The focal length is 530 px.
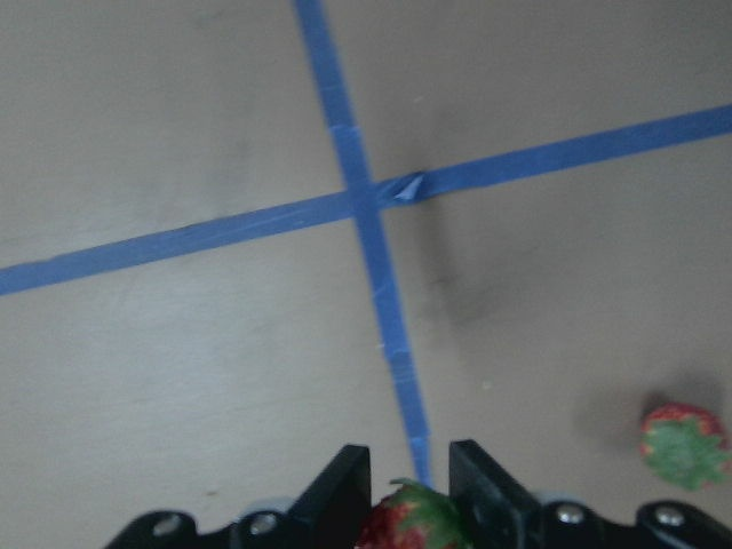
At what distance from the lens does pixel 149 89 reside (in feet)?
0.586

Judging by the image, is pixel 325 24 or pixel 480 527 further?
pixel 325 24

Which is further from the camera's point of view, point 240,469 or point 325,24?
point 240,469

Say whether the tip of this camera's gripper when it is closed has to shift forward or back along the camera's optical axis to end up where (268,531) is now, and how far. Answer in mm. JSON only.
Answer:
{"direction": "back", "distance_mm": 56}

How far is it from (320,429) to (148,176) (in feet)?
0.392

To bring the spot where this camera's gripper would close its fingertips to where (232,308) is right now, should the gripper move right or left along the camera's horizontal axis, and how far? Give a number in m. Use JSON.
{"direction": "left", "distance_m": 0.064}

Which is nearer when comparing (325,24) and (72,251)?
(325,24)

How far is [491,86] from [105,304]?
162mm

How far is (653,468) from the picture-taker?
0.663 ft

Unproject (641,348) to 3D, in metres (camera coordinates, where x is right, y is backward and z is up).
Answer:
(0.109, -0.212, -0.029)

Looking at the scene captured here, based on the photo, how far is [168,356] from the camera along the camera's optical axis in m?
0.209

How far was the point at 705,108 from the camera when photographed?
18.4 cm

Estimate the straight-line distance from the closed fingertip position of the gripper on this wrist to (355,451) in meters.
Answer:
0.025

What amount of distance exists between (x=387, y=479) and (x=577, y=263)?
0.120 meters

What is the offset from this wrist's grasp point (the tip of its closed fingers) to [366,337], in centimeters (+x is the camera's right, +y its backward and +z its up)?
(-1.3, -4.8, 3.3)

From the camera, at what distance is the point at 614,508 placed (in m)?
0.237

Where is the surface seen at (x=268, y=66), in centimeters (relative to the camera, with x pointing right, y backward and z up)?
(-3.3, -17.7, 7.0)

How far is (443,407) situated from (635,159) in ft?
0.391

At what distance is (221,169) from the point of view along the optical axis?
0.615 ft

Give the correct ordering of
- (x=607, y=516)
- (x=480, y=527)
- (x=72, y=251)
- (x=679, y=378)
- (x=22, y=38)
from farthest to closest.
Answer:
1. (x=607, y=516)
2. (x=679, y=378)
3. (x=72, y=251)
4. (x=22, y=38)
5. (x=480, y=527)

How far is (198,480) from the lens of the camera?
0.227 metres

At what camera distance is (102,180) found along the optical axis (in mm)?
188

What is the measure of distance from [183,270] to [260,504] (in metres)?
0.109

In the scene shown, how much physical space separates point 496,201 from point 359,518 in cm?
12.3

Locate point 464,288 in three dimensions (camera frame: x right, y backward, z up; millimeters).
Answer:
(37, -203, -5)

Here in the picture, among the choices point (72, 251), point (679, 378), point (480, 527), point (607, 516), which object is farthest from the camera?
point (607, 516)

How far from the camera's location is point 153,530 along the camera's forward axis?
101 mm
